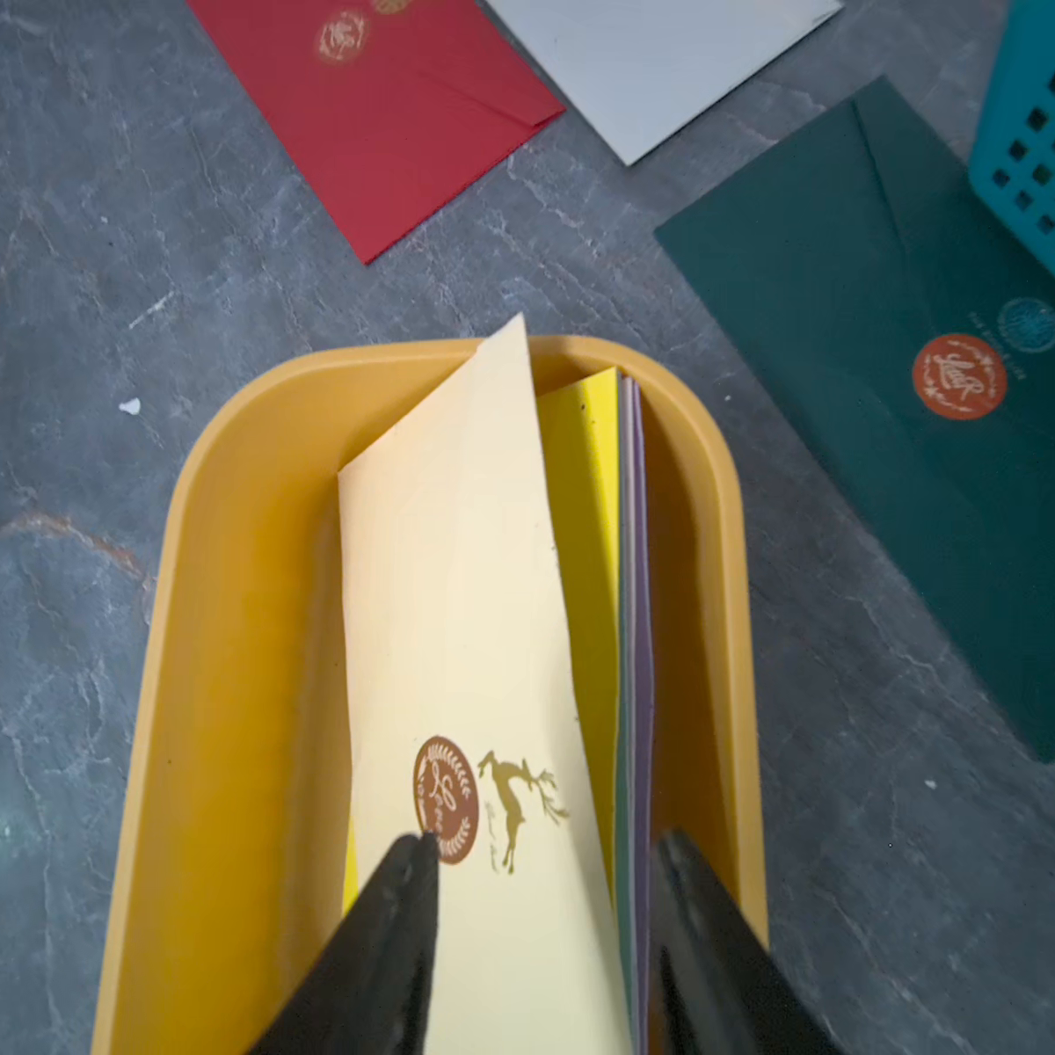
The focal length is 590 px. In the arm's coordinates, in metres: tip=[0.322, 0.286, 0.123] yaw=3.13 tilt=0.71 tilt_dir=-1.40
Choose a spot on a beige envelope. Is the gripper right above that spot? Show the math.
Beige envelope: at (462, 697)
Going straight down, the gripper lands at: (574, 802)
Error right in the image ≈ -0.035 m
Error up in the image ≈ 0.022 m
Image right, in the arm's axes = (cos(yaw), sin(yaw)) = (cos(3.13), sin(3.13)) = (-1.000, 0.012)
Image up, in the arm's axes = (-sin(yaw), cos(yaw)) = (-0.012, -1.000)
Move = error right × image right + error up × image up = -0.035 × (-1.000, 0.012) + 0.022 × (-0.012, -1.000) = (0.035, -0.022) m
Goal = tip + move = (0.322, 0.286) + (0.035, -0.022) = (0.357, 0.264) m
Length of the move = √(0.035² + (-0.022)²) = 0.041 m
Lined up (within 0.02 m)? 0.041 ≥ 0.02, so no
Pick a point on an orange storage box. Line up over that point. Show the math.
Orange storage box: at (233, 840)
Going straight down, the gripper lands at: (574, 802)
Error right in the image ≈ -0.112 m
Error up in the image ≈ -0.021 m
Image right, in the arm's axes = (cos(yaw), sin(yaw)) = (cos(3.13), sin(3.13)) = (-1.000, 0.012)
Image up, in the arm's axes = (-sin(yaw), cos(yaw)) = (-0.012, -1.000)
Move = error right × image right + error up × image up = -0.112 × (-1.000, 0.012) + (-0.021) × (-0.012, -1.000) = (0.112, 0.020) m
Goal = tip + move = (0.322, 0.286) + (0.112, 0.020) = (0.434, 0.306) m
Length of the move = √(0.112² + 0.020²) = 0.114 m
Lined up to begin with (within 0.02 m)? 0.114 ≥ 0.02, so no
